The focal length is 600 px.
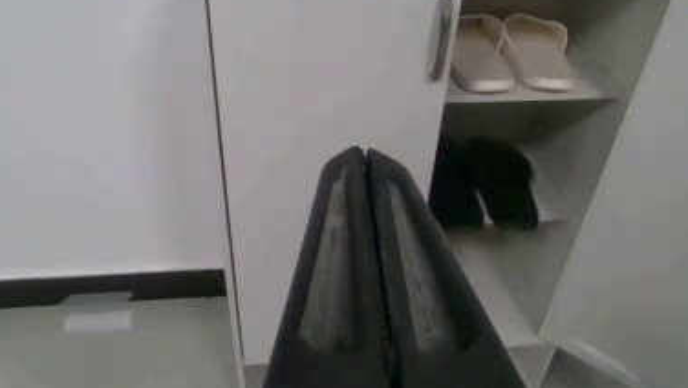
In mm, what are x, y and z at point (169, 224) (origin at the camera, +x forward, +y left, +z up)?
(958, 285, -49)

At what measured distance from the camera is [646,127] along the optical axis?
2.158 ft

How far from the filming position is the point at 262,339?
2.624ft

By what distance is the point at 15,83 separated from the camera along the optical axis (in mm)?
765

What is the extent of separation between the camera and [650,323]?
2.488ft

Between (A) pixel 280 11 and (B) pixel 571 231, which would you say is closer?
(A) pixel 280 11

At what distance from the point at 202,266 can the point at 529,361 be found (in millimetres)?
556

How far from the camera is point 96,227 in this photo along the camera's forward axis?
37.05 inches

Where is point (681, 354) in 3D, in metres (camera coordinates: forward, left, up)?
(0.749, -0.415, -0.198)

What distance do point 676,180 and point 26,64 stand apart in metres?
0.79

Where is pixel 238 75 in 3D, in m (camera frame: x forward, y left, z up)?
(0.556, 0.099, 0.110)

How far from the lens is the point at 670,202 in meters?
0.68

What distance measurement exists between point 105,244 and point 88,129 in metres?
0.23

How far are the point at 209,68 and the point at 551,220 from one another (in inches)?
19.59

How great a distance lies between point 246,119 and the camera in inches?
23.09

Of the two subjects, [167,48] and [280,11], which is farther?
[167,48]

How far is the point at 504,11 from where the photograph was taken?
0.83 metres

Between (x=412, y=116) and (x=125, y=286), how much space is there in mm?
655

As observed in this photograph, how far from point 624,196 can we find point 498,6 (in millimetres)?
309

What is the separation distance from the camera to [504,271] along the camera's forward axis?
0.98 m
